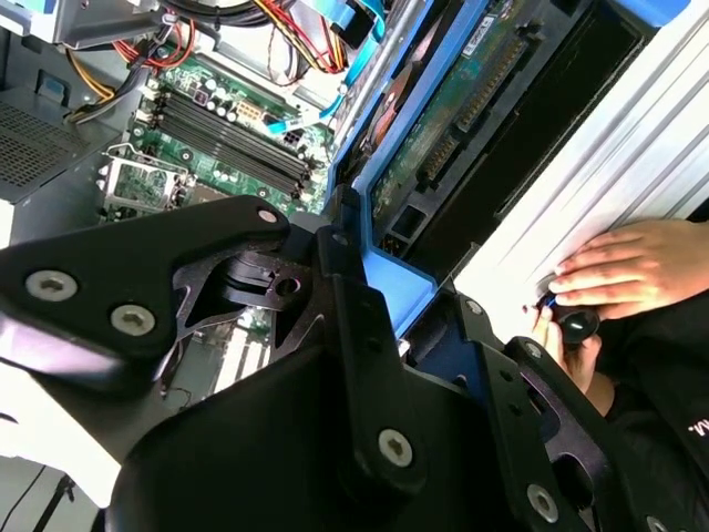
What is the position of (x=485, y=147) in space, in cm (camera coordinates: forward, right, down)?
(11.7, 3.6, -3.1)

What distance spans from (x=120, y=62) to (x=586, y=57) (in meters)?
0.376

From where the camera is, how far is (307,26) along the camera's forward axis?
0.325m

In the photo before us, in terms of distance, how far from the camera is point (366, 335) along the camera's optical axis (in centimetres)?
8.4

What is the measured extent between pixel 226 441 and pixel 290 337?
46mm

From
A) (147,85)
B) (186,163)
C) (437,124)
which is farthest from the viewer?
(186,163)

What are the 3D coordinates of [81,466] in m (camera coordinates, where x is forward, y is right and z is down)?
(0.066, -0.041, 0.031)

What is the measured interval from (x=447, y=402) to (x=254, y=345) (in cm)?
42.7

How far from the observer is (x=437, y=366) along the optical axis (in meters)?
0.119

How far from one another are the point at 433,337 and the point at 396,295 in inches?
0.65

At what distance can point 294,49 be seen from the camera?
0.327 metres

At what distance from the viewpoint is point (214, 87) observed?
1.164 feet

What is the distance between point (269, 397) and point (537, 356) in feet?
0.264

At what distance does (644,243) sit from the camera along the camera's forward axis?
0.426 meters

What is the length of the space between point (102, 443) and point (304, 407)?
29 millimetres

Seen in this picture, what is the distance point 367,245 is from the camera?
0.126m

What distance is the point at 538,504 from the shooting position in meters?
0.069

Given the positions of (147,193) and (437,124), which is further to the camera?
(147,193)

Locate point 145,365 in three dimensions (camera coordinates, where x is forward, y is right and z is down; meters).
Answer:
(0.065, -0.031, 0.015)

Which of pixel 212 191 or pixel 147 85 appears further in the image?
pixel 212 191

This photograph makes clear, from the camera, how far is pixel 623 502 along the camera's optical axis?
0.084 meters

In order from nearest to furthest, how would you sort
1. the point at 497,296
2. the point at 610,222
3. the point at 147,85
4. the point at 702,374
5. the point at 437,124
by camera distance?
the point at 437,124 < the point at 147,85 < the point at 610,222 < the point at 497,296 < the point at 702,374

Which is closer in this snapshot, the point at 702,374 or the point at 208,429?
the point at 208,429
